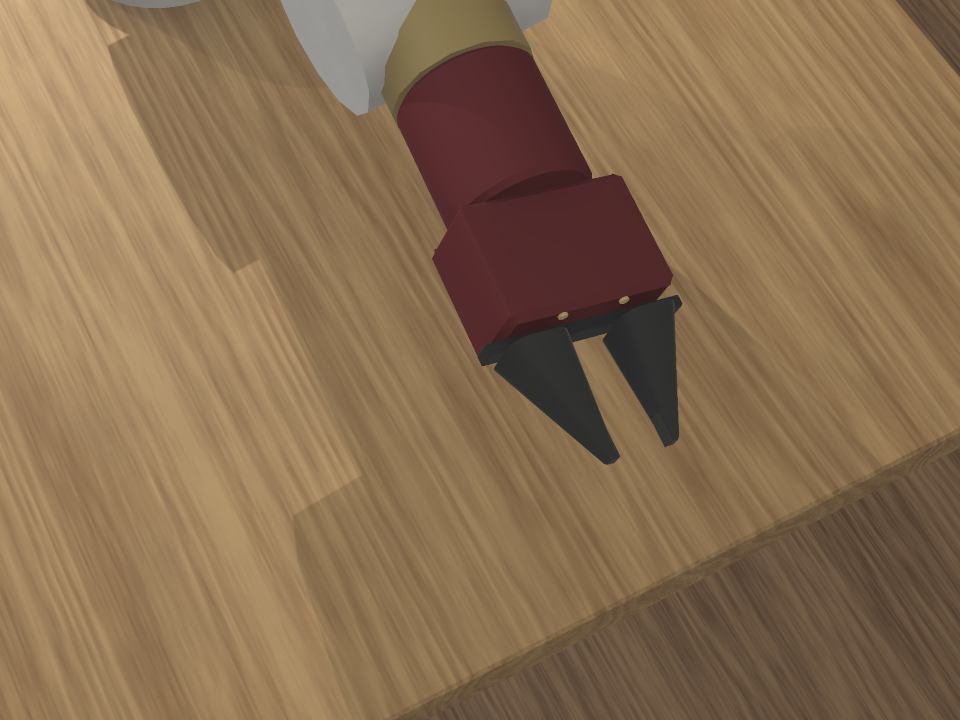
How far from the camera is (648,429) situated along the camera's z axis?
902 mm

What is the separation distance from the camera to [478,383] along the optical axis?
0.918m

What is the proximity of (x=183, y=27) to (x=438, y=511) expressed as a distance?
0.370 meters

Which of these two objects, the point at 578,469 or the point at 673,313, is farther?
the point at 578,469

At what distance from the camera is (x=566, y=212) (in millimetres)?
783

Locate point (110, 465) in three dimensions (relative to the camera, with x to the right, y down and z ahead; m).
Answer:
(-0.200, 0.057, 0.900)

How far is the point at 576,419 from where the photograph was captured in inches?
29.50

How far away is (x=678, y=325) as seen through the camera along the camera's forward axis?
93.2 centimetres

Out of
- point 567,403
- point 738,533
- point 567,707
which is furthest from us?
point 567,707

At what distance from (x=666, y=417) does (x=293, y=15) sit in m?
0.293

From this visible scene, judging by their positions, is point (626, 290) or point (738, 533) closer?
point (626, 290)

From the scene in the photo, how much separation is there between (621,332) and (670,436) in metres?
0.055

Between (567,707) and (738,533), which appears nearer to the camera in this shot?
(738,533)

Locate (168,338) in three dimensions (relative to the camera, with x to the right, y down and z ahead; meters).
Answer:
(-0.175, -0.012, 0.937)

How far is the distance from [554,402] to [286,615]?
203 millimetres

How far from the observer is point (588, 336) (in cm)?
78.5

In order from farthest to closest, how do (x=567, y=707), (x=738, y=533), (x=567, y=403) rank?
(x=567, y=707), (x=738, y=533), (x=567, y=403)

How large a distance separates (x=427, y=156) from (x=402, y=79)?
40 mm

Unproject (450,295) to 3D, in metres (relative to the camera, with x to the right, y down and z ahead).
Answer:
(-0.014, -0.031, 0.790)

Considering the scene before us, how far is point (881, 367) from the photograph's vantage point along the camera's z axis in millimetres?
916

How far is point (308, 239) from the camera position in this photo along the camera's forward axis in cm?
96.7

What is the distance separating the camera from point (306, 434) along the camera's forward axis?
90.6cm

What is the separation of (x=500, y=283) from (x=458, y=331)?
0.185 m
